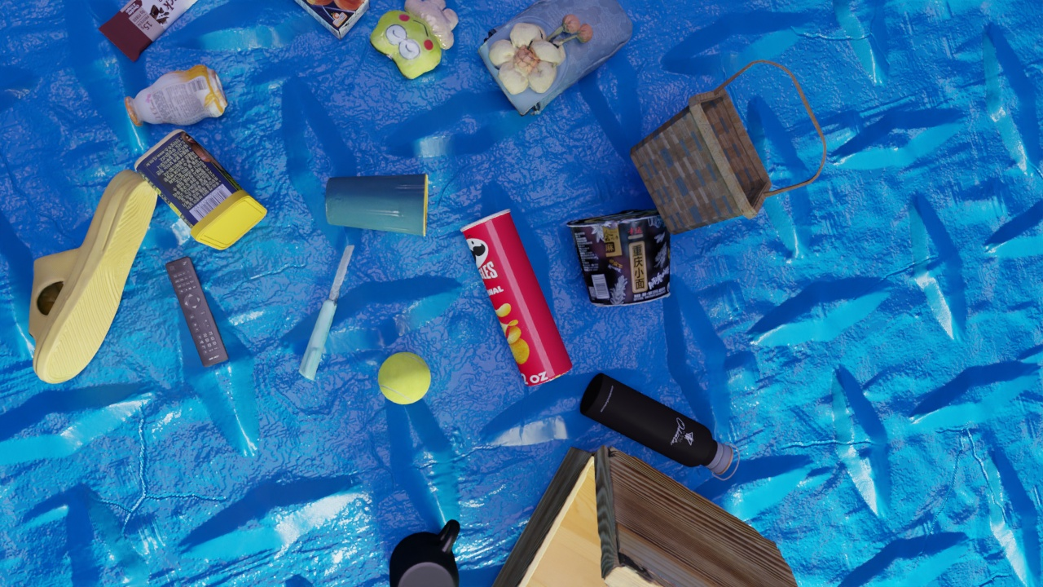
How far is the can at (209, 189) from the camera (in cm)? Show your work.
Edge pixels: (159, 141), (242, 236)
Real span parallel to the image plane ≈ 14.7 cm
Apparent span = √((242 − 159)² + (236 − 141)²) = 126 px
Focal length ≈ 750 px
Distance from the camera = focal length × real span ÷ apparent span = 750 × 14.7 ÷ 126 = 87.5 cm
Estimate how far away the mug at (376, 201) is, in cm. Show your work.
Edge pixels: (324, 204), (427, 204)
Real span parallel to the image plane ≈ 12.8 cm
Apparent span = 427 − 324 = 103 px
Distance from the camera = focal length × real span ÷ apparent span = 750 × 12.8 ÷ 103 = 93.2 cm
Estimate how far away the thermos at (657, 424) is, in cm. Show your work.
Edge pixels: (585, 390), (730, 464)
Real span parallel to the image plane ≈ 21.9 cm
Apparent span = √((730 − 585)² + (464 − 390)²) = 163 px
Distance from the camera = focal length × real span ÷ apparent span = 750 × 21.9 ÷ 163 = 100.8 cm
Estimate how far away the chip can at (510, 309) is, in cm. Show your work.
Edge pixels: (484, 217), (551, 380)
Real span parallel to the image plane ≈ 22.8 cm
Apparent span = √((551 − 484)² + (380 − 217)²) = 176 px
Distance from the camera = focal length × real span ÷ apparent span = 750 × 22.8 ÷ 176 = 97.2 cm
